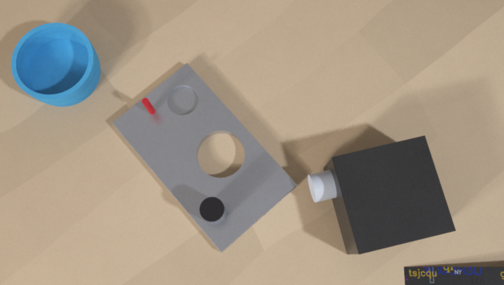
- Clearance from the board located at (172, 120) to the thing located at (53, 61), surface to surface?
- approximately 3 cm
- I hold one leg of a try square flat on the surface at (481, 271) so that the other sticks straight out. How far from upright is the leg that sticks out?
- approximately 9°
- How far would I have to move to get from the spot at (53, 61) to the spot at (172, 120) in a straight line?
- approximately 11 cm
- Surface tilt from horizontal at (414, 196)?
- approximately 0°
